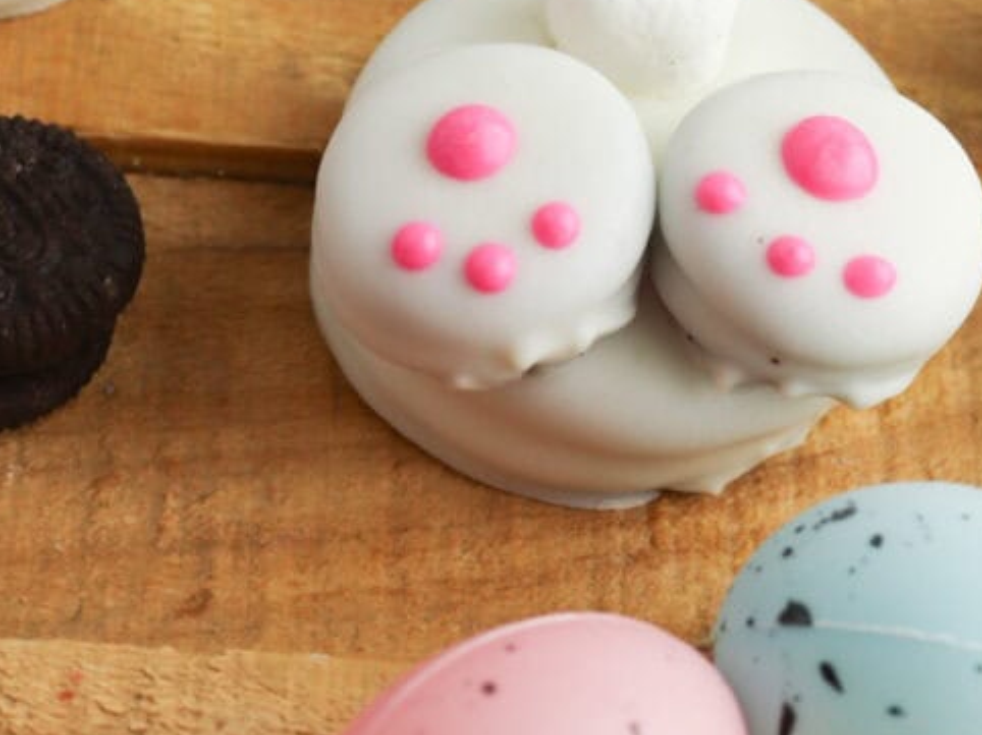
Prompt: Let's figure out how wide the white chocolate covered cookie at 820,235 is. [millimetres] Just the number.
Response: 30

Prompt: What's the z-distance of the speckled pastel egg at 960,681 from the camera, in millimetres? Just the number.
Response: 393

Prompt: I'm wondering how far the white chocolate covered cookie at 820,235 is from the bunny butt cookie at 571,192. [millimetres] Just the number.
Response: 22

